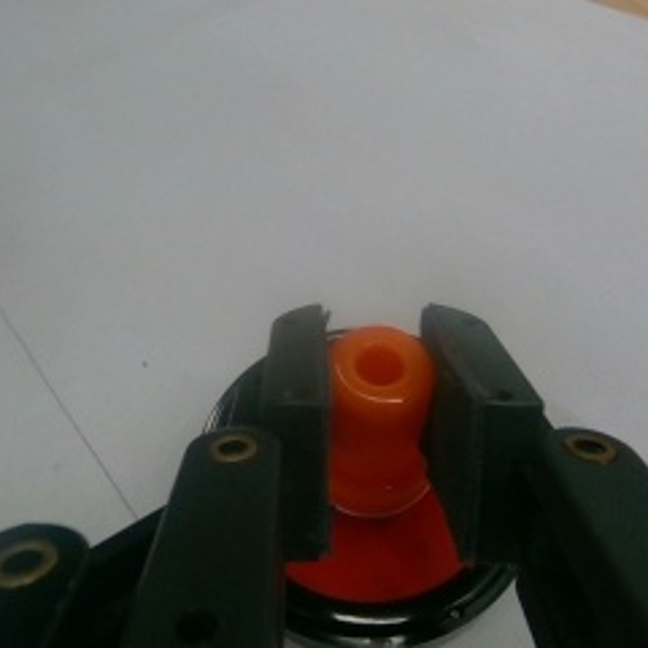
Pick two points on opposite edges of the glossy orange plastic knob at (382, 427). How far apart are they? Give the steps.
Physical size ≈ 3.1 cm
Opposite edges: (382, 328), (382, 517)
Size in the image = 517 - 328 = 189 px
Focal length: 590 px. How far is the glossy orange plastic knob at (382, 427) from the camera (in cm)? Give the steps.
Depth = focal length × physical size / size in the image = 590 × 3.1 / 189 = 9.7 cm
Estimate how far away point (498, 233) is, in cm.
18.0
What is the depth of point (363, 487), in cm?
9.5
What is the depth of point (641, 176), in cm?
19.6
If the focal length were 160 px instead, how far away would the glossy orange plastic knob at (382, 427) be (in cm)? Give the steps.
Depth = focal length × physical size / size in the image = 160 × 3.1 / 189 = 2.6 cm
